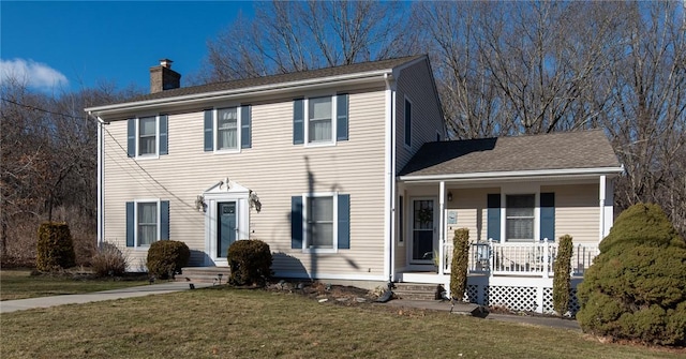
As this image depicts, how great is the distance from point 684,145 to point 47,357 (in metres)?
23.4

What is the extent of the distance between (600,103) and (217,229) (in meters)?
18.7

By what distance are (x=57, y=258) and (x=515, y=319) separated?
13.0 m

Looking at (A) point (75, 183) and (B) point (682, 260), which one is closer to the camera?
(B) point (682, 260)

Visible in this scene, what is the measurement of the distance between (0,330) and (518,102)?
2343 centimetres

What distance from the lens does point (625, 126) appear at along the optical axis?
74.6 feet

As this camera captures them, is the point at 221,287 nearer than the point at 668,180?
Yes

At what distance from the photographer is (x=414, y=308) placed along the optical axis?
32.4 feet

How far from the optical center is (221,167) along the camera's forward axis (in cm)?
1394

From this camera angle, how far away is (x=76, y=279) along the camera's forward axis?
13.4 meters

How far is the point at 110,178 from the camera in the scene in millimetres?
15641

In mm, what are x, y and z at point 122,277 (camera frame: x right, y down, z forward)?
(-6190, 2741, 13922)

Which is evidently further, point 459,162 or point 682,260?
point 459,162

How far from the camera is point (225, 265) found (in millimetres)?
13938

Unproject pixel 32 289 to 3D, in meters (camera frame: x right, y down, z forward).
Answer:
(-6.95, 2.47, 11.09)

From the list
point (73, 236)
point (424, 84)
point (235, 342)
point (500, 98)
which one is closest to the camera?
point (235, 342)

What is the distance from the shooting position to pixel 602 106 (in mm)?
23000

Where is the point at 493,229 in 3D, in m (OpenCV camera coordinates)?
(3.76, 1.26, 12.37)

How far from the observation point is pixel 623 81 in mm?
22781

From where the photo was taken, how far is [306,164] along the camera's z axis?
12914 mm

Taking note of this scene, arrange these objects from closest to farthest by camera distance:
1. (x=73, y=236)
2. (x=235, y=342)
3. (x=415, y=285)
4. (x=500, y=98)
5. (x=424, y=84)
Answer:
1. (x=235, y=342)
2. (x=415, y=285)
3. (x=424, y=84)
4. (x=73, y=236)
5. (x=500, y=98)

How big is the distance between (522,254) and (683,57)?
49.8 feet

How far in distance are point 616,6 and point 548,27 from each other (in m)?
2.94
